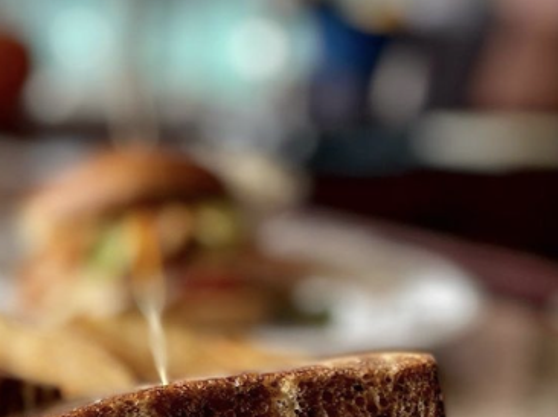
Question: How long would the blurred burger in background be if I held it up to a ruler, in centimetres?
Answer: 12.8

Question: Quick one: depth of the blurred burger in background, in centimetres?
Answer: 77.2

